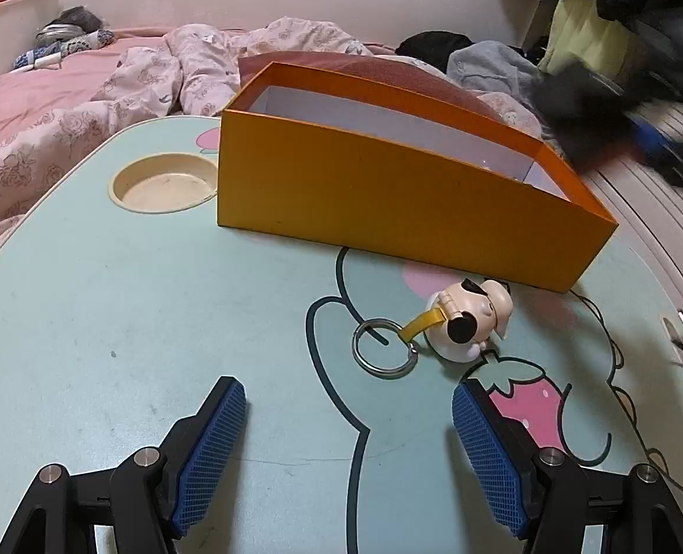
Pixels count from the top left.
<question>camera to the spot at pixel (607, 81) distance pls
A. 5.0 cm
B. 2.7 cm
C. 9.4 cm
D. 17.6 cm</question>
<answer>C</answer>
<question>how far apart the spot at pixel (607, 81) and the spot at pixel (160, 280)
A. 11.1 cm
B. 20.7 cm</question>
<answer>B</answer>
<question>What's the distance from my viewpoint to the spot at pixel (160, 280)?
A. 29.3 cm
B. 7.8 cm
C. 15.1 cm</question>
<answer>C</answer>
